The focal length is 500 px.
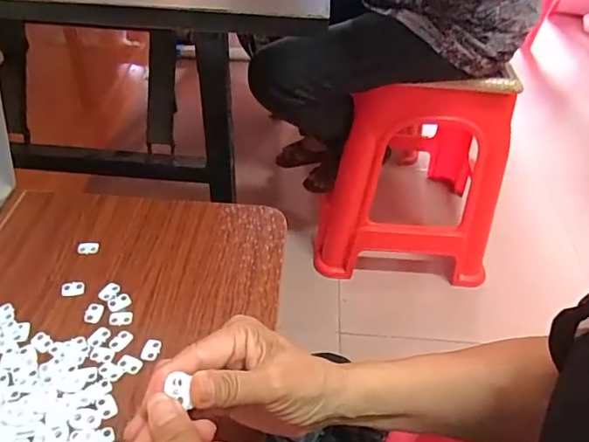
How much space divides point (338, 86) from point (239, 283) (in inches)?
18.97

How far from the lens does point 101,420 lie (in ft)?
1.209

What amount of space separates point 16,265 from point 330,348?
0.667m

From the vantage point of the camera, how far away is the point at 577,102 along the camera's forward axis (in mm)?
2289

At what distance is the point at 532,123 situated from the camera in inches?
88.45

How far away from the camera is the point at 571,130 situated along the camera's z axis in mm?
2269

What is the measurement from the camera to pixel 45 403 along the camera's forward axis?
372 mm

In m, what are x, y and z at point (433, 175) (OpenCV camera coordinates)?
(0.388, -0.128, 1.406)

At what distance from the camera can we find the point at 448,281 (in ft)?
3.864

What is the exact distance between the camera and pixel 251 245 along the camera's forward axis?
509 millimetres

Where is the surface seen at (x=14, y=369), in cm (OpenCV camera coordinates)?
(-21.8, 11.6, 39.3)

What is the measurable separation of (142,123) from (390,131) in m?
0.816

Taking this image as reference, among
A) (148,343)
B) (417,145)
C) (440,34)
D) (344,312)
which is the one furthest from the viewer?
(417,145)

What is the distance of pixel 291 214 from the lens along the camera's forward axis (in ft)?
4.559

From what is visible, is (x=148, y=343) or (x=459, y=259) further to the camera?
(x=459, y=259)

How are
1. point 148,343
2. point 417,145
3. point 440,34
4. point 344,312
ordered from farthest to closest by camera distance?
1. point 417,145
2. point 344,312
3. point 440,34
4. point 148,343

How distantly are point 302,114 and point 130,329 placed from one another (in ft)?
1.824

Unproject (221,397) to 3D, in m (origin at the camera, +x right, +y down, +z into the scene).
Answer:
(-0.042, 0.102, 0.293)

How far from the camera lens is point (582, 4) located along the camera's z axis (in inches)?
88.85

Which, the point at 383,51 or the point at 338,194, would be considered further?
the point at 338,194

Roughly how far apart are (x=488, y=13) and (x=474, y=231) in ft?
1.524

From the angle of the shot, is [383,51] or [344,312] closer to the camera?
[383,51]

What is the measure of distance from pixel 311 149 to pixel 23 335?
87.8 cm
